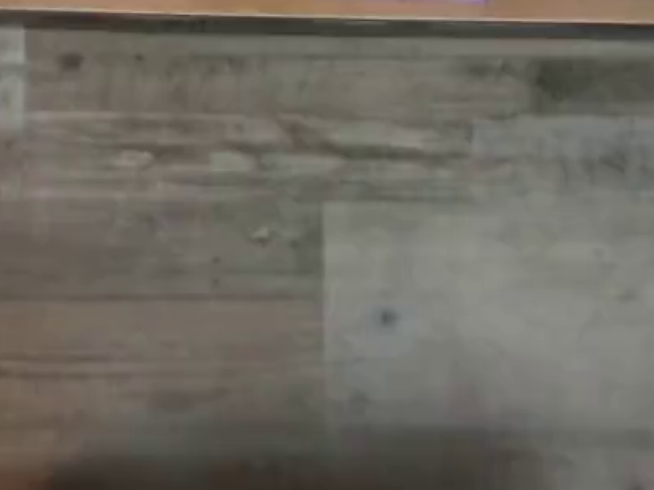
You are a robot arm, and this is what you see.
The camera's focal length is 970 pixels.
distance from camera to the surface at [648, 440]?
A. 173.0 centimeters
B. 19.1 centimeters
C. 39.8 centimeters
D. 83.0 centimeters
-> D
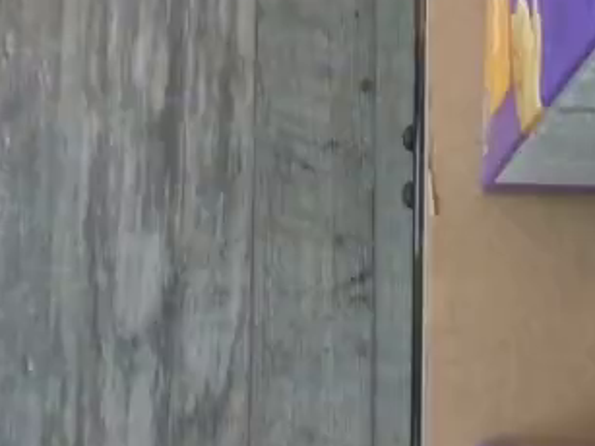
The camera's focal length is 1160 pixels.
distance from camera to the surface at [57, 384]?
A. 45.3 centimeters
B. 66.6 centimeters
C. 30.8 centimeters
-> A
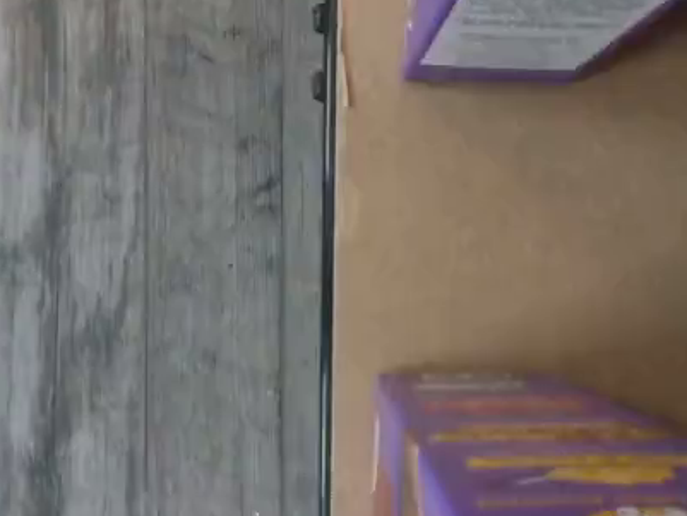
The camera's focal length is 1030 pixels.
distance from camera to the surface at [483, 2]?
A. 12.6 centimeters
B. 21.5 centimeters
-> B
